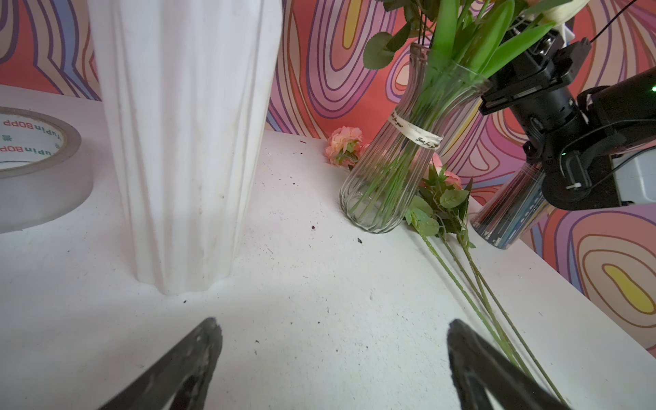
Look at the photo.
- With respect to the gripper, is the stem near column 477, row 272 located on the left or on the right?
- Right.
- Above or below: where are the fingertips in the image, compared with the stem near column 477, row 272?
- Below.
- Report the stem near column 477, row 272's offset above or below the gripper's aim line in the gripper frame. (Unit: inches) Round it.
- Down: 6 in.
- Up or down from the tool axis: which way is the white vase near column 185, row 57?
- Up.
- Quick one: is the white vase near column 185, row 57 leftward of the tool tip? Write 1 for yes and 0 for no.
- 1
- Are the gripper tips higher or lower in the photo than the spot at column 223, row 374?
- Higher.
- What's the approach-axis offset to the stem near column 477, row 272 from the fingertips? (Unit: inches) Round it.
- 8 in.
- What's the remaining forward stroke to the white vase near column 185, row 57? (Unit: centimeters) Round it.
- 4 cm.
